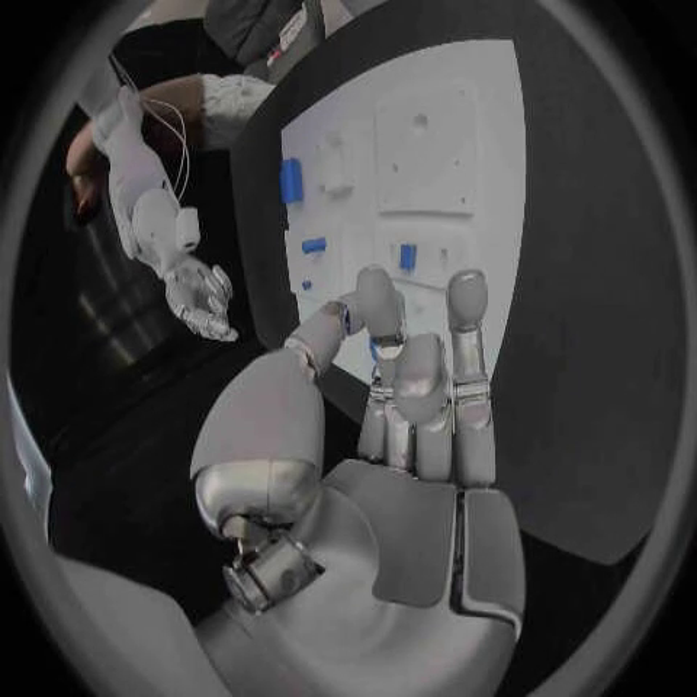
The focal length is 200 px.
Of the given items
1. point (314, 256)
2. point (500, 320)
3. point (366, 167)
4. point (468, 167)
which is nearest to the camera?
point (468, 167)

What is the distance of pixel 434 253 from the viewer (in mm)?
192

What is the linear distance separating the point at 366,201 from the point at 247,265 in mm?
484

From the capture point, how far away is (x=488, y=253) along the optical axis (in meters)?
0.160

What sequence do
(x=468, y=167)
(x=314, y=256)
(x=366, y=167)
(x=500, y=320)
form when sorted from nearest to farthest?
(x=468, y=167) < (x=500, y=320) < (x=366, y=167) < (x=314, y=256)

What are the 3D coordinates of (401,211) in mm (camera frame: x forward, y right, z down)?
(201, 58, -127)

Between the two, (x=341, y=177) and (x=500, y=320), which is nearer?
(x=500, y=320)

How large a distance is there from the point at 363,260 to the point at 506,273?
17.9cm

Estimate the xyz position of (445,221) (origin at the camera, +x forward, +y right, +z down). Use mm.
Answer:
(178, 100, -109)

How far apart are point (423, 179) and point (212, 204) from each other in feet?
2.194

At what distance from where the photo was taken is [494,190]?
13.5 cm

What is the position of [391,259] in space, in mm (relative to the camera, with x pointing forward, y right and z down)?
(233, 50, -90)

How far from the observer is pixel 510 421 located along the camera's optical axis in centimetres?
19.5

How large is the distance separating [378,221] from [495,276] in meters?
0.148

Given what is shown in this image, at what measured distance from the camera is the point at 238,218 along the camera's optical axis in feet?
1.666

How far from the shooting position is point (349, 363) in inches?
13.84

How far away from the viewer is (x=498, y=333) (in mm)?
177

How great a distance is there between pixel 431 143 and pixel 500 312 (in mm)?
160

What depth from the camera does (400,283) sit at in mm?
237

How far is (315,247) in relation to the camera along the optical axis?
0.272 meters

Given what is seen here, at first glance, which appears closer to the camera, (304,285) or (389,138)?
(389,138)

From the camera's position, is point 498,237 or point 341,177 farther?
point 341,177

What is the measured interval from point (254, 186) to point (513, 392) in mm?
611
